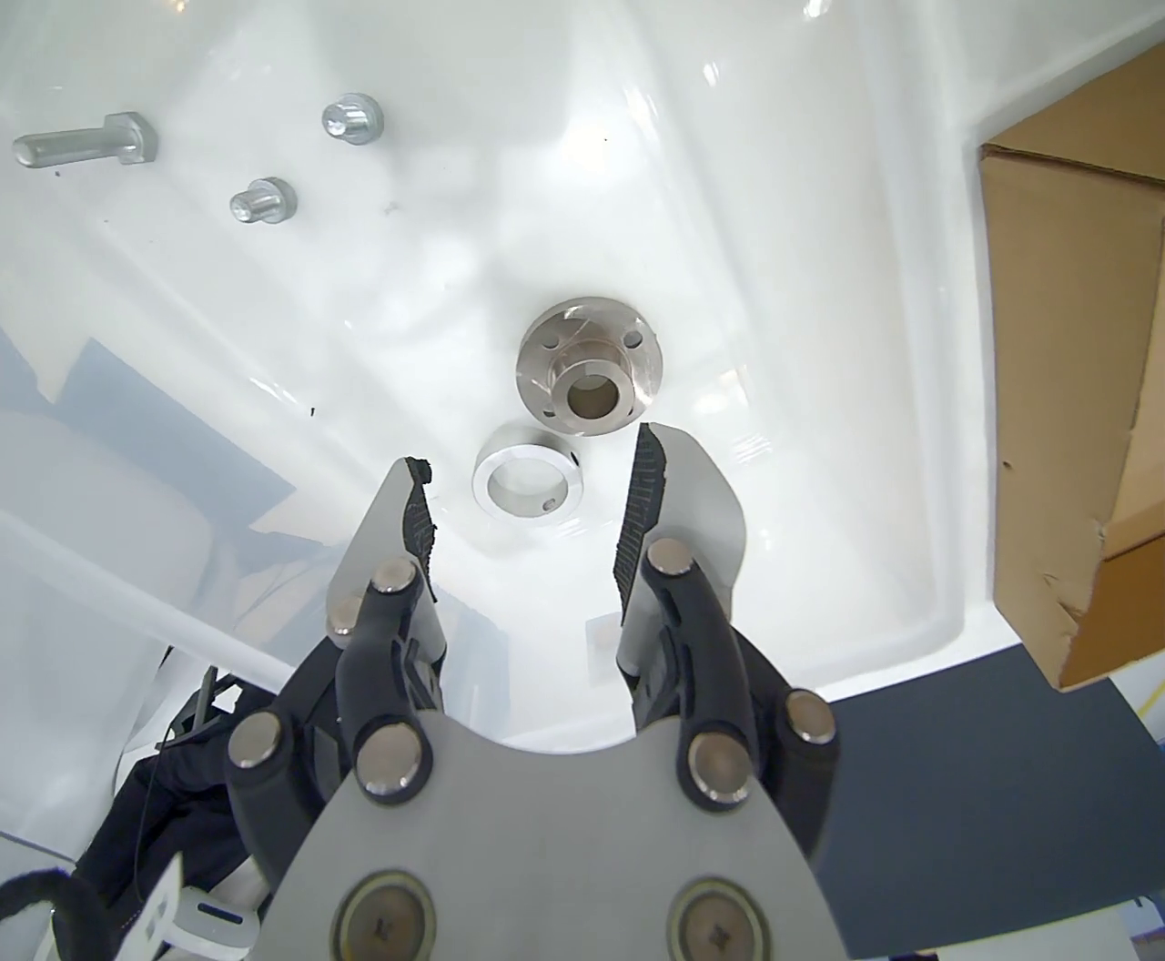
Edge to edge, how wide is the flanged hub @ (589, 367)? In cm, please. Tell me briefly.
The width across the flanged hub @ (589, 367) works out to 5.5 centimetres.

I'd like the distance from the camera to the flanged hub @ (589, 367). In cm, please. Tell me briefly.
The z-distance from the camera to the flanged hub @ (589, 367) is 15.0 centimetres.

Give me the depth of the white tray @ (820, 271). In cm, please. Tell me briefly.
From the viewpoint of this photo, the white tray @ (820, 271) is 14.9 centimetres away.

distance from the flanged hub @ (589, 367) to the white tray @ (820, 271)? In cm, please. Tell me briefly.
The flanged hub @ (589, 367) and the white tray @ (820, 271) are 9.0 centimetres apart.

